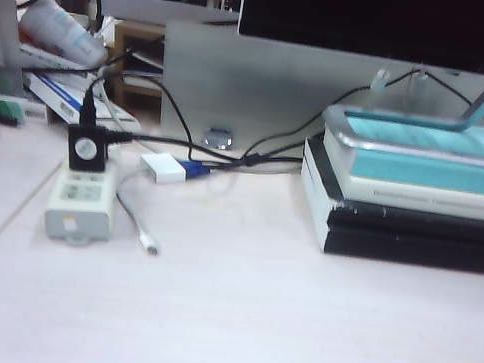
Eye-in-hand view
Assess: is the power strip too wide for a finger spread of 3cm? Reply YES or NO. YES
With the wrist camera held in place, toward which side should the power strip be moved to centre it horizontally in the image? right
